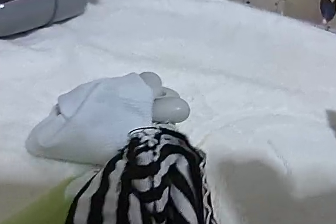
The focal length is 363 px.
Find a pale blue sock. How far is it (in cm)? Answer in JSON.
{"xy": [101, 119], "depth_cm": 18.8}
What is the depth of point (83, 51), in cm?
30.1
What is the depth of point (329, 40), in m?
0.45
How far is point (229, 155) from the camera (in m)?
0.24
